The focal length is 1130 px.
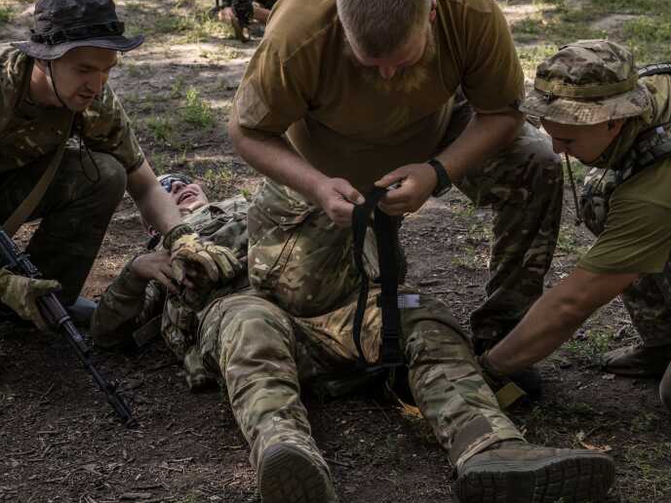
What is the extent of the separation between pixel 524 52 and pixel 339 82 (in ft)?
17.3

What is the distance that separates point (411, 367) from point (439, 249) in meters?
1.70

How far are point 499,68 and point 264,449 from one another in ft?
5.17

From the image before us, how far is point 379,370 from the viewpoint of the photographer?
4218 millimetres

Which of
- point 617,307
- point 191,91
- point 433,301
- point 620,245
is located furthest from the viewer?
point 191,91

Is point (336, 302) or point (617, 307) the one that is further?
point (617, 307)

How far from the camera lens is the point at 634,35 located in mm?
9399

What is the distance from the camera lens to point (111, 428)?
4135 mm

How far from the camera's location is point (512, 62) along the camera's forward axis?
13.0 ft

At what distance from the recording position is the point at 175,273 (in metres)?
4.29

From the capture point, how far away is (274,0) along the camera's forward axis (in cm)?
913

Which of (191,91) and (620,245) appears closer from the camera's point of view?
(620,245)

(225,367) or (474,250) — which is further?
(474,250)

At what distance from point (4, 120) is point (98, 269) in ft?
4.50

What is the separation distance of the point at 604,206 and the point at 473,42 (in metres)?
0.77

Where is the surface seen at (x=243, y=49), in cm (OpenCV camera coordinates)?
(-73, -161, 899)

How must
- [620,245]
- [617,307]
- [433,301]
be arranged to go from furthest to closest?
[617,307] → [433,301] → [620,245]

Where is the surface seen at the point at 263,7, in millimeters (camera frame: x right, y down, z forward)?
(-577, -1971, 9109)

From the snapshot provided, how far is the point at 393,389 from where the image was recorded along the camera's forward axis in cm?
419

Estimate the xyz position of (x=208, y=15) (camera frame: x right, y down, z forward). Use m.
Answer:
(-1.12, -2.08, 9.95)

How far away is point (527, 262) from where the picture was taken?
437 centimetres

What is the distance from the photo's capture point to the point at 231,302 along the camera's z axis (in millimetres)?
4180

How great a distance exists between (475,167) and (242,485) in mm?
1471
